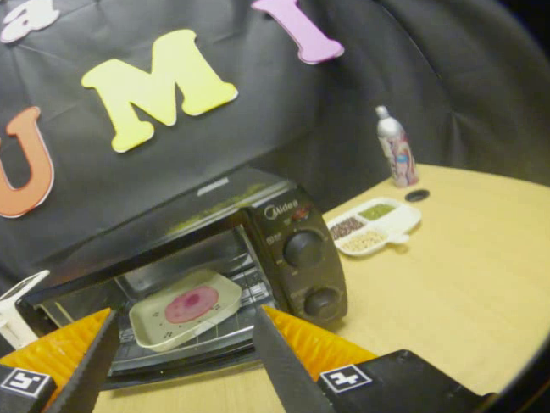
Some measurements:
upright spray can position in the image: (x=395, y=136)
